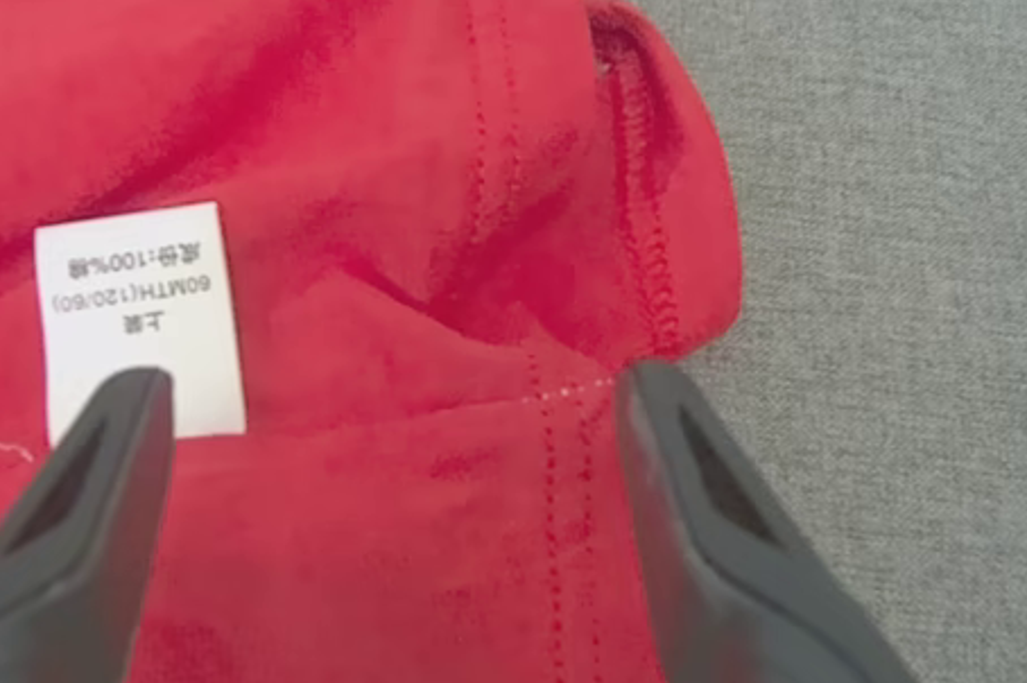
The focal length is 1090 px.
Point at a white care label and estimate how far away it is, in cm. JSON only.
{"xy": [139, 320], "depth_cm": 14.9}
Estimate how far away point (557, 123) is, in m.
0.156
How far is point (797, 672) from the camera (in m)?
0.075
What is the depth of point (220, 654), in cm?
14.1
